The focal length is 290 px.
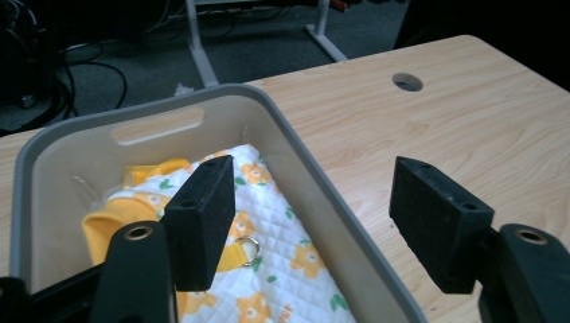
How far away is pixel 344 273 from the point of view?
22.2cm

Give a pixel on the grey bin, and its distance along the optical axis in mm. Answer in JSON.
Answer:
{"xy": [316, 182], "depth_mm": 225}

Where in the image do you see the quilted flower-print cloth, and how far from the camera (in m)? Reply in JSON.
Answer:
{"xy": [281, 236], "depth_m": 0.240}

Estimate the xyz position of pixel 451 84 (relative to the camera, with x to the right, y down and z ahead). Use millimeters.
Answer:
(267, -125, 467)

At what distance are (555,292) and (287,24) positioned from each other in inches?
81.38

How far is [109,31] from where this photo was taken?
1463mm

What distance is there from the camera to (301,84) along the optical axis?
0.43 m

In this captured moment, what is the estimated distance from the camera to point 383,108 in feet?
1.36

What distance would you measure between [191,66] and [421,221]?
159.7cm

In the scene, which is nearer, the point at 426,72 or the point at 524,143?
the point at 524,143

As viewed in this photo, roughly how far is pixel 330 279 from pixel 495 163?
11.12 inches

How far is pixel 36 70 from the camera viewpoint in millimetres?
1207

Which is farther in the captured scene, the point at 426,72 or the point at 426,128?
the point at 426,72

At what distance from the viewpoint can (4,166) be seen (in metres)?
0.29

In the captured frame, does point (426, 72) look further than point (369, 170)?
Yes

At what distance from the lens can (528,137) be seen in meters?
0.40

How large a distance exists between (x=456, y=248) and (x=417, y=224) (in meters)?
0.02

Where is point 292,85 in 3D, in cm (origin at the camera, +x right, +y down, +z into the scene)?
(1.0, -11.2, 42.9)

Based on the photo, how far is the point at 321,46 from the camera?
1748mm
